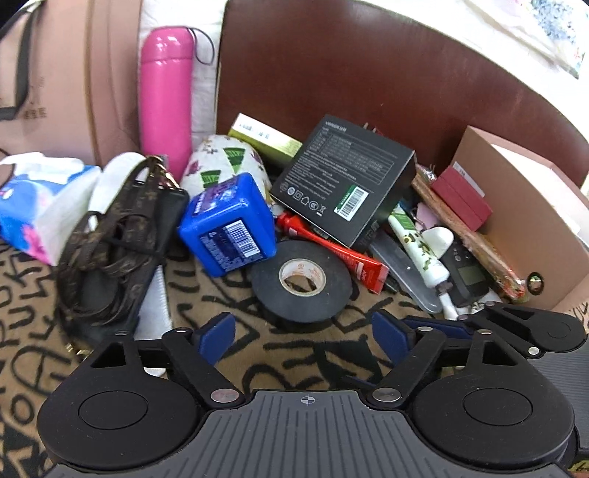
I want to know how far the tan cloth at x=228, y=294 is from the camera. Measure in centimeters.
20 centimeters
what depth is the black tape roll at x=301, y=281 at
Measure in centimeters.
22 centimeters
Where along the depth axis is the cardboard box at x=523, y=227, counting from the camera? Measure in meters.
0.24 meters
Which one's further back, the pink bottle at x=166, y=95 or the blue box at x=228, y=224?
the pink bottle
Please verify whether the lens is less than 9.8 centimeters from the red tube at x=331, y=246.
no
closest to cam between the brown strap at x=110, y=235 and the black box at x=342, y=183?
the brown strap
